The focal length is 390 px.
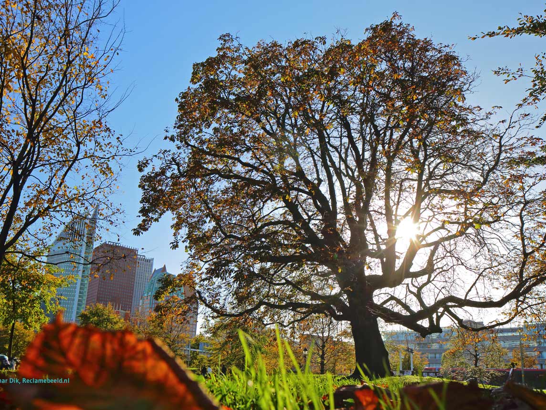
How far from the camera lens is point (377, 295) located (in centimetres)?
1484

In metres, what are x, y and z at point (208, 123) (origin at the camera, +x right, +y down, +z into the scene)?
(-2.39, -3.01, 14.39)

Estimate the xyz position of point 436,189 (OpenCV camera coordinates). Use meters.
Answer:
(4.84, -0.44, 11.77)

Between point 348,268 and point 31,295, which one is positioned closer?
point 348,268

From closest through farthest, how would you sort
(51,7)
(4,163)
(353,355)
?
(51,7), (4,163), (353,355)

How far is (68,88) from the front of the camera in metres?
9.58

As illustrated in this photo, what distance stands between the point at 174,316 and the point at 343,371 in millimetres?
36952

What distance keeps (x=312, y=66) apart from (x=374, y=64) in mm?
2092

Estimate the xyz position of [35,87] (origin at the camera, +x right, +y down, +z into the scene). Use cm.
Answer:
(-581, -288, 945)

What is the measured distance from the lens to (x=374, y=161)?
529 inches

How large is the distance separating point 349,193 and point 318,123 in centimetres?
271

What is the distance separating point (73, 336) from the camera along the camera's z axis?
48 cm

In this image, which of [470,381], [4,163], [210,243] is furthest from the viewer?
[210,243]

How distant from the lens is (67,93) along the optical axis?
31.0 ft

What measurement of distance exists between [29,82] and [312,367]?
44.3 meters

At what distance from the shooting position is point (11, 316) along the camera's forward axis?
2312 cm

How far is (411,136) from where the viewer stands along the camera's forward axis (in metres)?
12.6

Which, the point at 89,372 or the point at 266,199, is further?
the point at 266,199

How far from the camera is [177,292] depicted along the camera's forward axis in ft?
46.0

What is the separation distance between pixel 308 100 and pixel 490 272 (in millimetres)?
8387

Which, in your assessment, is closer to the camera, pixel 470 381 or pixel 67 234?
pixel 470 381

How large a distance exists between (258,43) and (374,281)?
989 cm

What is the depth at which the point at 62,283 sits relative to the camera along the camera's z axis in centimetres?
2519
